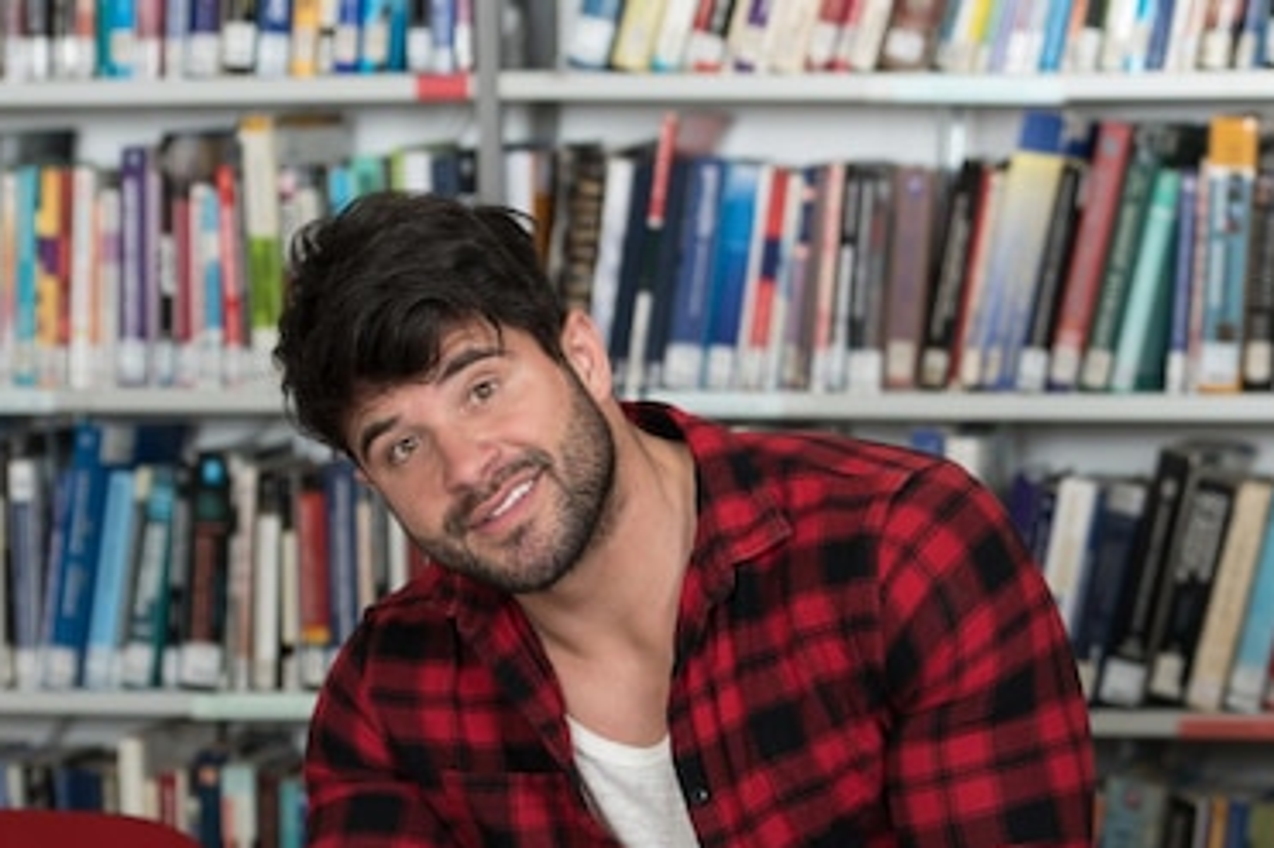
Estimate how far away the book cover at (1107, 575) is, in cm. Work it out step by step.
Edge pixels: (1128, 479), (1089, 695)
Physical size ≈ 23.3 cm
Size in the image = sqrt((1128 - 1089)^2 + (695 - 479)^2) = 219 px
Focal length ≈ 3330 px
Distance = focal length * physical size / size in the image = 3330 * 23.3 / 219 = 354.3 cm
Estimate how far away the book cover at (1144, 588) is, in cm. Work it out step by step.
Edge pixels: (1173, 447), (1115, 705)
Physical size ≈ 28.0 cm
Size in the image = sqrt((1173 - 1115)^2 + (705 - 447)^2) = 264 px
Distance = focal length * physical size / size in the image = 3330 * 28.0 / 264 = 353.2 cm
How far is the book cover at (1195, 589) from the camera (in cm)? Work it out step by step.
Edge pixels: (1215, 475), (1157, 703)
Physical size ≈ 24.8 cm
Size in the image = sqrt((1215 - 1157)^2 + (703 - 475)^2) = 235 px
Distance = focal length * physical size / size in the image = 3330 * 24.8 / 235 = 351.4 cm
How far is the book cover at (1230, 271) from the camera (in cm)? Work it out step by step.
Edge pixels: (1233, 116), (1212, 392)
Physical size ≈ 28.8 cm
Size in the image = sqrt((1233 - 1212)^2 + (392 - 116)^2) = 277 px
Distance = focal length * physical size / size in the image = 3330 * 28.8 / 277 = 346.2 cm
